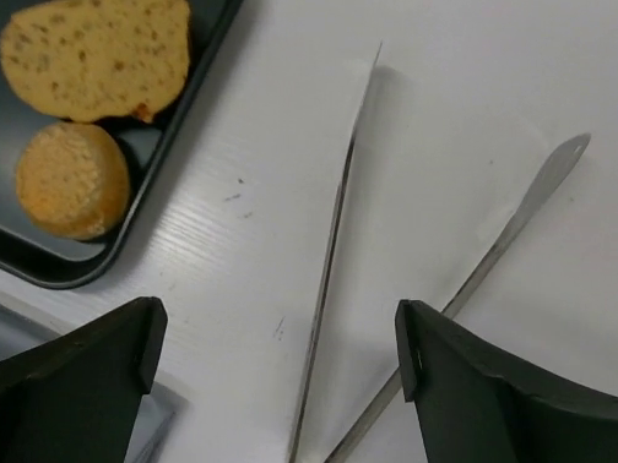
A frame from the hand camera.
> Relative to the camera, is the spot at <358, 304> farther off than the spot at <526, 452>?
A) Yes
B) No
A
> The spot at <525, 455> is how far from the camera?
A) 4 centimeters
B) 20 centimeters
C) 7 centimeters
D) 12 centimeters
C
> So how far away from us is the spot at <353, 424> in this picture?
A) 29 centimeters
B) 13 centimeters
A
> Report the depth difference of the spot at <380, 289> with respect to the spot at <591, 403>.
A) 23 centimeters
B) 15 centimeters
A
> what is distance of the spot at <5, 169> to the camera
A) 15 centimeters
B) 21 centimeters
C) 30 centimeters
C
